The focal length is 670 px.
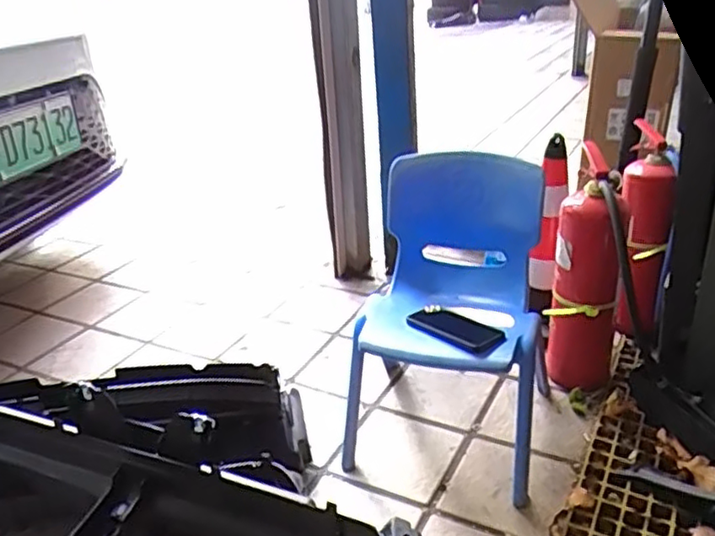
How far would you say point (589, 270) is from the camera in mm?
1325

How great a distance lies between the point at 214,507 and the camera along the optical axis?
3.106ft

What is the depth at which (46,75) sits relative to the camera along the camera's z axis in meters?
1.86

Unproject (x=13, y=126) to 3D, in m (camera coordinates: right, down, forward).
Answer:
(-0.845, -0.347, 1.638)

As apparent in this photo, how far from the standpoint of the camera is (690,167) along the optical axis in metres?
1.20

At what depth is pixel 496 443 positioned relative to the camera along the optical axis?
4.227 ft

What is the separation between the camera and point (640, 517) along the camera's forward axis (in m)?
1.11

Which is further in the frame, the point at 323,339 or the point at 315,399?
the point at 323,339

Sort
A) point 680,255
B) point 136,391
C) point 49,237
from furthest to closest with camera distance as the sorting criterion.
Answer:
point 49,237 → point 680,255 → point 136,391

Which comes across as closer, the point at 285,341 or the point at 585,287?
the point at 585,287

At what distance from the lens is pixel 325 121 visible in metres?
1.74

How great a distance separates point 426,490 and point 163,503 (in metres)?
0.46

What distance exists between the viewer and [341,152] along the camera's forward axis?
1806mm

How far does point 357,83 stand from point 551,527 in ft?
3.91

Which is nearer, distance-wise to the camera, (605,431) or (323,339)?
(605,431)

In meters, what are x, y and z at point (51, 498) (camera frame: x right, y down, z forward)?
(-0.487, 0.367, 1.061)

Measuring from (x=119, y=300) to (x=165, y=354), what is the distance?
0.44 m

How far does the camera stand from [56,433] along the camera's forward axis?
1011 millimetres

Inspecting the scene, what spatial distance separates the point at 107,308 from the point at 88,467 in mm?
1031

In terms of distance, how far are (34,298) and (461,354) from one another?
1.51 metres

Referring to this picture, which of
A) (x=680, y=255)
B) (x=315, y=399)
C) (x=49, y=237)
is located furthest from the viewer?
(x=49, y=237)

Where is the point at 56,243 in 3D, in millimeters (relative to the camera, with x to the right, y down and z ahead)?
(-1093, -90, 2422)

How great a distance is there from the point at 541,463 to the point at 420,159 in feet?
1.99
